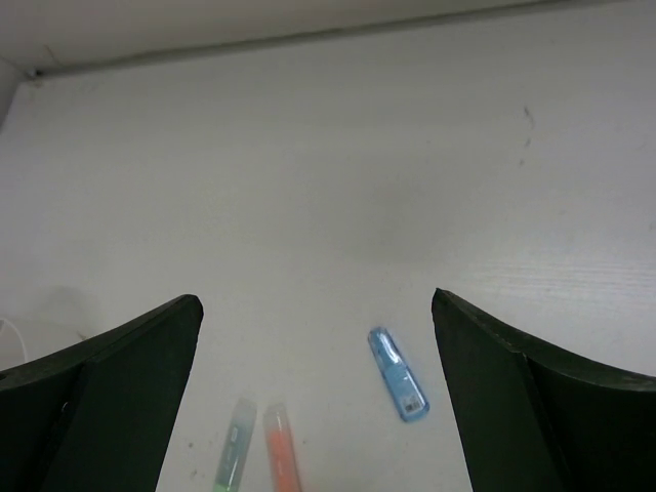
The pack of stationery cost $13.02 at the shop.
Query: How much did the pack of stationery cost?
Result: The pack of stationery cost $13.02.
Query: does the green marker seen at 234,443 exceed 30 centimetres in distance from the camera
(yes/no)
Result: yes
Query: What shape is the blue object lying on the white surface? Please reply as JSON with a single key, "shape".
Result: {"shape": "elongated with rounded ends"}
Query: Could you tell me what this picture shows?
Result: Two dark gripper fingers reach over a pale surface where a few slim objects lie, one blue, one orange-tinted and one with a bit of green.
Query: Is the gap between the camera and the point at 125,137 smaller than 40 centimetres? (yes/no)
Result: no
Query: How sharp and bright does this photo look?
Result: It is rather dim and a little soft, with muted greyish tones.
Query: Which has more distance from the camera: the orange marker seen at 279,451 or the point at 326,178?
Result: the point at 326,178
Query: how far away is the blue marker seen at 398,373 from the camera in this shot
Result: approximately 35.9 centimetres
